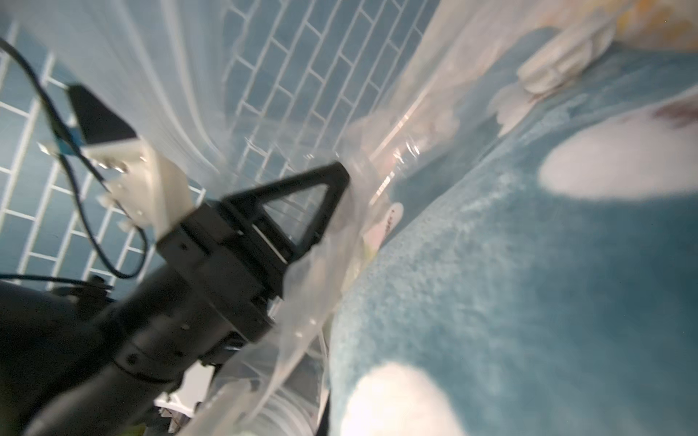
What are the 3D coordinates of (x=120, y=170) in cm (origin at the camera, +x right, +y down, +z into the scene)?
(-12.3, -2.7, 13.0)

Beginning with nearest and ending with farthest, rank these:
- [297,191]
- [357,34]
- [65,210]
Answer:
[297,191] → [65,210] → [357,34]

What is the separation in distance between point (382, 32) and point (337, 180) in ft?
1.871

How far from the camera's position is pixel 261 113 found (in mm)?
516

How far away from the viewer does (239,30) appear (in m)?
0.458

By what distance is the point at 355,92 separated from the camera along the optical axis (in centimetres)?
57.7

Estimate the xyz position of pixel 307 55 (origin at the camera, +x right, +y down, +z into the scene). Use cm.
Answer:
(-9.3, -33.4, 51.5)

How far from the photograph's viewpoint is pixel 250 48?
0.474m

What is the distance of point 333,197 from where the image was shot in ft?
0.476

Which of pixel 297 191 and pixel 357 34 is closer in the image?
pixel 297 191

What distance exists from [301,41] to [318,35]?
4.0cm

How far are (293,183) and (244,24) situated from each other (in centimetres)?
49.3

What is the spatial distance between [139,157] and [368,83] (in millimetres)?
555

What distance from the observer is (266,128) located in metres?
0.527

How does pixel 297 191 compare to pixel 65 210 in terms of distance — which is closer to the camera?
pixel 297 191

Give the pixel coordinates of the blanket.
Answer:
(529,283)

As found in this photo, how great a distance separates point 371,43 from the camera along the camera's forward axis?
556 millimetres

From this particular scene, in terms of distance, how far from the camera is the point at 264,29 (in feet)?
1.551
